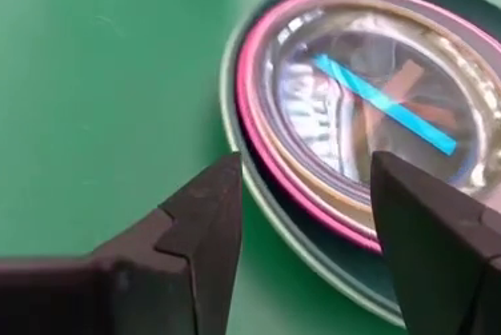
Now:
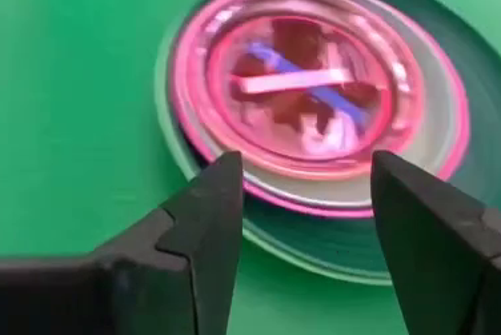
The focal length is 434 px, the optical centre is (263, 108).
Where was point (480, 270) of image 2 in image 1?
on the gripper
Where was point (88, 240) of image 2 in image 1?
hidden
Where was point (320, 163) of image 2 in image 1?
hidden
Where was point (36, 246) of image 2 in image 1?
hidden
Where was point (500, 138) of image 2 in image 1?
out of view
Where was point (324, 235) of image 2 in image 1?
hidden
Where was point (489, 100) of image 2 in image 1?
out of view
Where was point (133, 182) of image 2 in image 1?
hidden
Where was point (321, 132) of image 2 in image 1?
hidden
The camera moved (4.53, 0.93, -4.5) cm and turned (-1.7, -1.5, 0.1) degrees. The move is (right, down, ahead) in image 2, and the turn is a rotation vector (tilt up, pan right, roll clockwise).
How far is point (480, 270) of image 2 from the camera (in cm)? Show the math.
Match in image 1: it moves with the camera, so can't triangulate
Estimated depth ≈ 6.2 cm
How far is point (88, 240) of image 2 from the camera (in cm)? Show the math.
Match in image 1: hidden, so can't triangulate
Estimated depth ≈ 22.9 cm
